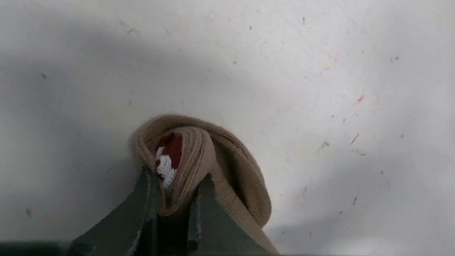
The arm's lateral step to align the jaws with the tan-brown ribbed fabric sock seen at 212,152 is 0.012 m to the right.
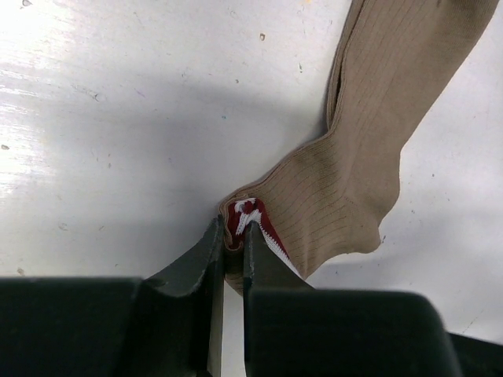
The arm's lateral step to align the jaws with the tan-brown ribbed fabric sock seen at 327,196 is 0.051 m to the right.
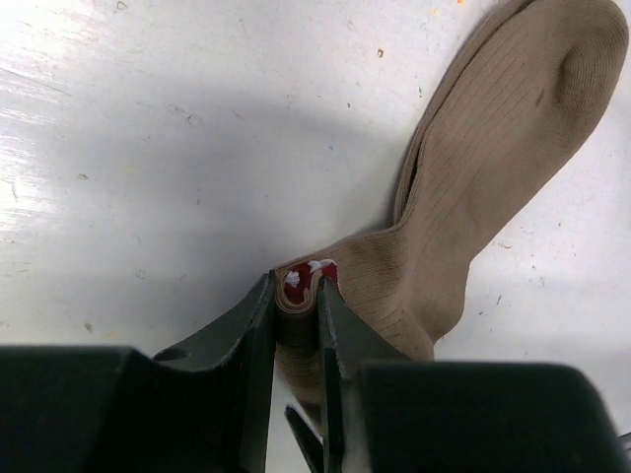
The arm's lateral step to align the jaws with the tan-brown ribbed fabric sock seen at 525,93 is 0.107 m to the right.
